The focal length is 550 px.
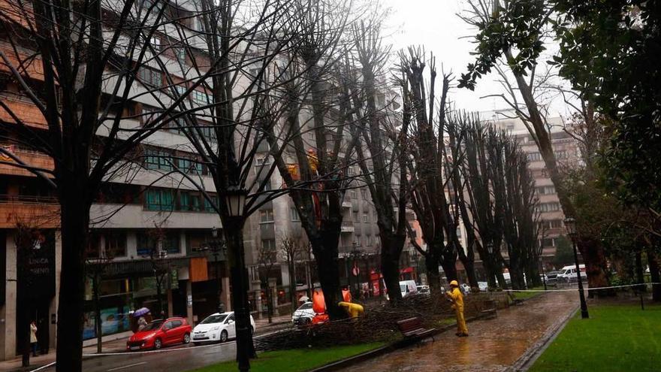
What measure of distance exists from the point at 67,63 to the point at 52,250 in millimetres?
22350

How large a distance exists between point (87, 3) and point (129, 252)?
27909mm

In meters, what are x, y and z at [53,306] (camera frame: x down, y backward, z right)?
(6.19, -28.22, -14.26)

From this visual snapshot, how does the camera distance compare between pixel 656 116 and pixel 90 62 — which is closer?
pixel 656 116

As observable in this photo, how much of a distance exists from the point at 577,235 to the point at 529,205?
2606 centimetres

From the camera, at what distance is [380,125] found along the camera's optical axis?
24172mm

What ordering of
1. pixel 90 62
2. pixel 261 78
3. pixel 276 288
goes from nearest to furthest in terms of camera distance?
pixel 90 62 < pixel 261 78 < pixel 276 288

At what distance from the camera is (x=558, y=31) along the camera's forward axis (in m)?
8.26

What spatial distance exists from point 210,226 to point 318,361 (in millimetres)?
28549

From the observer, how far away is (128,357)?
21.9m

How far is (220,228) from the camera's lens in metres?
40.5

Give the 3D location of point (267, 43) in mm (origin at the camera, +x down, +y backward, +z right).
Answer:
(-2491, -9562, -1108)

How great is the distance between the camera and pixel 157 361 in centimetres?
1861

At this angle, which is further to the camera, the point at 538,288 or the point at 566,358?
the point at 538,288

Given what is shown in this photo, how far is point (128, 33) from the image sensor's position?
9.85 m

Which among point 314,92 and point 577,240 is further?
point 577,240

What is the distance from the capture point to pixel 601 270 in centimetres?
2770

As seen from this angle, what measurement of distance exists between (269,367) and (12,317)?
19618 mm

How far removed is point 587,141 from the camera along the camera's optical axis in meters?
23.0

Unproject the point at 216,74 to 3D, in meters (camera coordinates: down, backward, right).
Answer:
(-1.72, -8.41, -1.75)

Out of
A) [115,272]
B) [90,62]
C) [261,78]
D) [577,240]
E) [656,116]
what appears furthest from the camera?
[115,272]

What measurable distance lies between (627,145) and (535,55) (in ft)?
6.50

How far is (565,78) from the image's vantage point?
808cm
